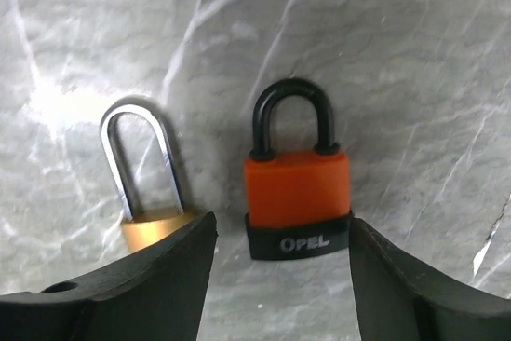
From the camera's view, is it untrue that the brass padlock located at column 152, row 231 is not to the left of the orange padlock located at column 298, row 193? -> Yes
Which way do you tap the brass padlock located at column 152, row 231, left or right in this view, to open the gap between it and the orange padlock located at column 298, row 193? -> Left
